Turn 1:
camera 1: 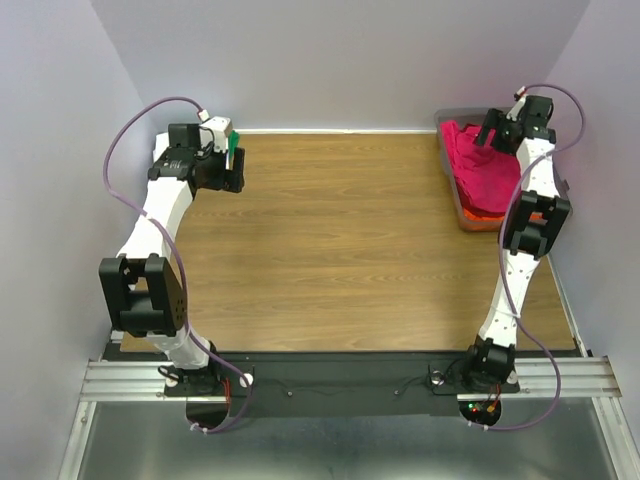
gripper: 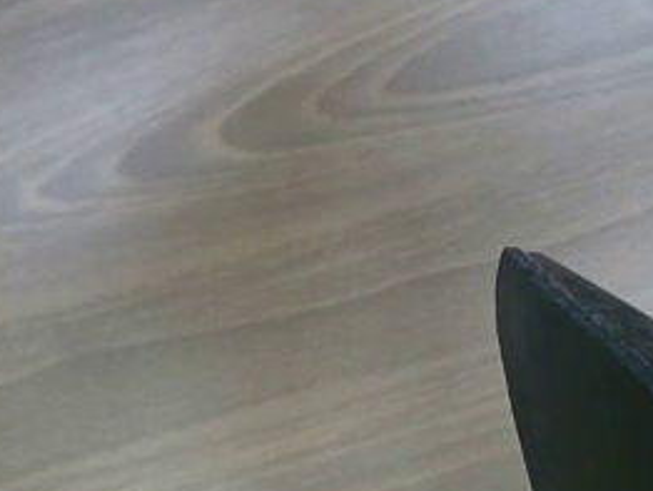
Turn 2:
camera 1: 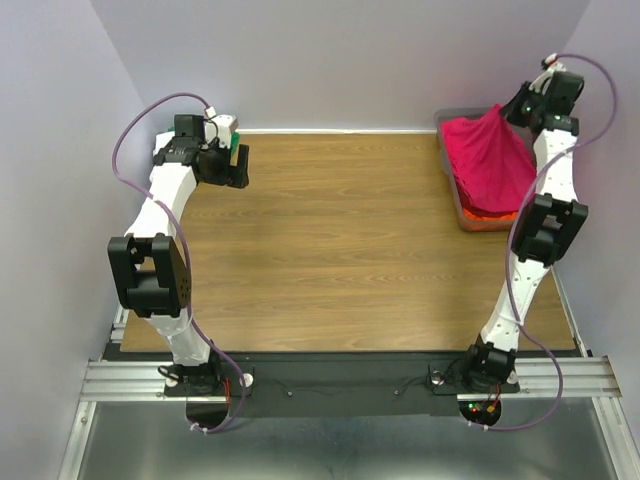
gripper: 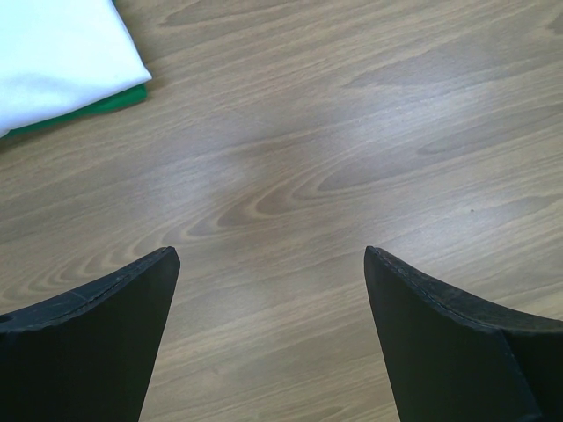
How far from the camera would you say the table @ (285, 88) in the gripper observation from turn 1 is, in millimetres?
320
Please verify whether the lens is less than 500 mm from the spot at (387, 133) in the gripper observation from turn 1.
Yes.
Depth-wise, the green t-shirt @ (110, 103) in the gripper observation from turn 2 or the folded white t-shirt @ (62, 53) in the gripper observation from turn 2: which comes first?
folded white t-shirt
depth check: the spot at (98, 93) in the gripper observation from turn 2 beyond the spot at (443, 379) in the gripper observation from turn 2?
Yes.
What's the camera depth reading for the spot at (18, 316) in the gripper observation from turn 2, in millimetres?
78
